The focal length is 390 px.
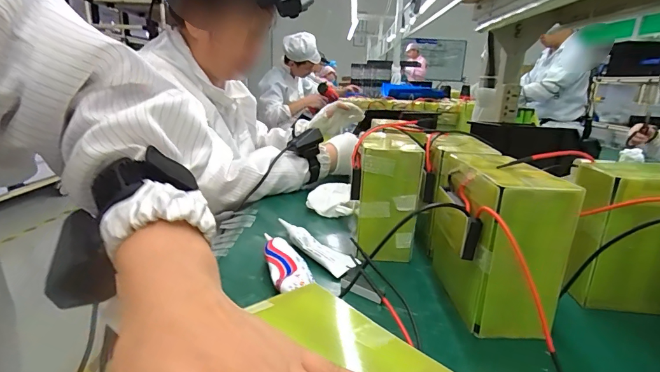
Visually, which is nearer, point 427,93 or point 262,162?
point 262,162

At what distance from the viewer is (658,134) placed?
155.3 cm

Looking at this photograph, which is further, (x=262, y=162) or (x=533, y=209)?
(x=262, y=162)

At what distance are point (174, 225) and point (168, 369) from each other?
84mm

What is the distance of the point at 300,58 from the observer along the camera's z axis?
2393mm

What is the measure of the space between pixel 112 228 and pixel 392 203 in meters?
0.34

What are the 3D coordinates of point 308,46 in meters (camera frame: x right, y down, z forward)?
(-0.132, -0.859, 2.460)

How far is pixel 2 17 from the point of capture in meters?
0.21

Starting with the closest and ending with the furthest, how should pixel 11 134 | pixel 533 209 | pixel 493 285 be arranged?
pixel 11 134, pixel 533 209, pixel 493 285

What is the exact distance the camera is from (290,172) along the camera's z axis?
0.75 metres

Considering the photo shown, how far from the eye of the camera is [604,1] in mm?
831

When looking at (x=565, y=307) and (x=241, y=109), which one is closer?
(x=565, y=307)

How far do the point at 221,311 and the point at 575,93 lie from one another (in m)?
2.84

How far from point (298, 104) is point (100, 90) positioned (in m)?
2.39

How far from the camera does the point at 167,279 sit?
18.9 centimetres

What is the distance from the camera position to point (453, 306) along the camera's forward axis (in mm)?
418

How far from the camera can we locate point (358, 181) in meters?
0.50

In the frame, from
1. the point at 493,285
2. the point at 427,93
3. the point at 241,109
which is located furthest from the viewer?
the point at 427,93

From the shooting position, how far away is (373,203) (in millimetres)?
492

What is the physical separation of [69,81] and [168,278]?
0.14 meters

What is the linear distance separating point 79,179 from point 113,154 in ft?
0.10

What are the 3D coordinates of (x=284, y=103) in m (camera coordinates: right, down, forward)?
(-0.288, -0.526, 2.535)

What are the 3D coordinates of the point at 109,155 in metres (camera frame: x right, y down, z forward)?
(-0.135, -0.018, 0.243)
